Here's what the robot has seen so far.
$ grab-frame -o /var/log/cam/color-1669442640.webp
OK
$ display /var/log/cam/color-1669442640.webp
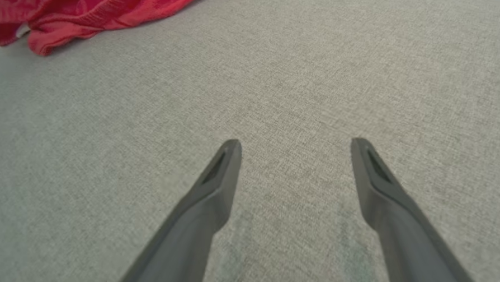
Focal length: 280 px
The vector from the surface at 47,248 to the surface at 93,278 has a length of 1.6 in.
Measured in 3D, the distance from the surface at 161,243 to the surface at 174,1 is 10.9 in.
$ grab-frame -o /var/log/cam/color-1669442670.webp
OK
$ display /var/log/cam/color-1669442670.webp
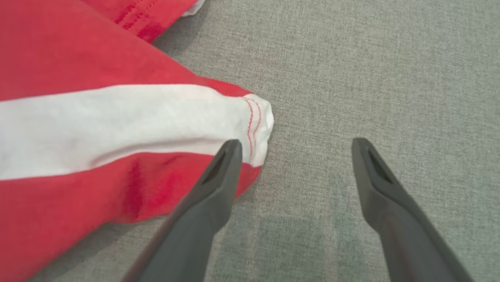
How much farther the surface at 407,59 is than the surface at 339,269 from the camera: 1.1 in.
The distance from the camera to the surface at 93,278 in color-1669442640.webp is 5.8 in.
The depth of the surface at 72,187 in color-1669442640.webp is 7.2 in.
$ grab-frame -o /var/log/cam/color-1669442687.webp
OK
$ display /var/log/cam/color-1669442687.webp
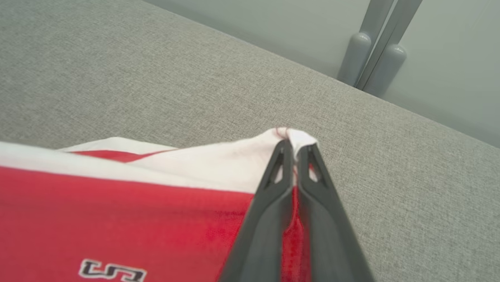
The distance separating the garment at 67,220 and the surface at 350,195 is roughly 6.8 in.
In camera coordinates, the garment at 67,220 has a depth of 6.1 in.
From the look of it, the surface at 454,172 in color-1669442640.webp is 5.0 in from the camera.
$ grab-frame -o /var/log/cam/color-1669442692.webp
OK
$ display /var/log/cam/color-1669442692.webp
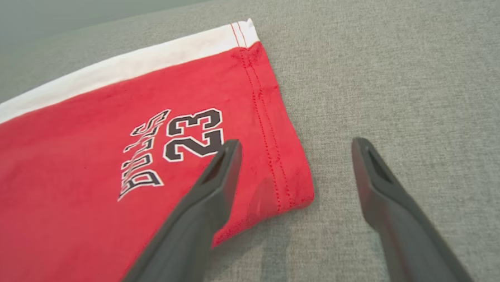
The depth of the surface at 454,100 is 5.7 in.
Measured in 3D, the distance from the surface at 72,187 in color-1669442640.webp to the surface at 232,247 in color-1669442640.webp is 4.4 in.
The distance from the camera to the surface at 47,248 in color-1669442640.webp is 6.5 in.
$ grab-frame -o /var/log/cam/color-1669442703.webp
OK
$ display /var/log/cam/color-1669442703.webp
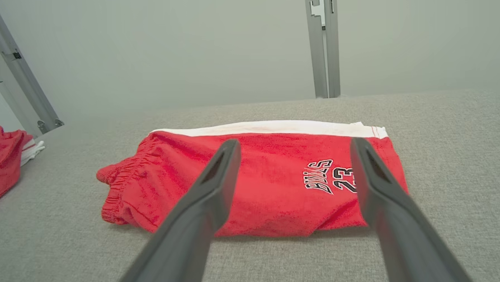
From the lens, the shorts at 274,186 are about 10.3 in away.
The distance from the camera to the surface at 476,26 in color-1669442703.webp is 23.2 in.
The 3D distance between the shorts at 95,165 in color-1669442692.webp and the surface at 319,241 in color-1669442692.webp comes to 5.3 in.
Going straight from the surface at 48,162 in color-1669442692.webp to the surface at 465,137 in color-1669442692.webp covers 9.5 in.
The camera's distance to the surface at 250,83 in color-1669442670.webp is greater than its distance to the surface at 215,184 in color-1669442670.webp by 3.1 in.
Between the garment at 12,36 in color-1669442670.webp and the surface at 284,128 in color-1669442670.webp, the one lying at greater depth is the surface at 284,128 in color-1669442670.webp.
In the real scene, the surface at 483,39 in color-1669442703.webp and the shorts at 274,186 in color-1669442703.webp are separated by 28.1 in, point to point.
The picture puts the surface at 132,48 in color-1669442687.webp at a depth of 10.8 in.
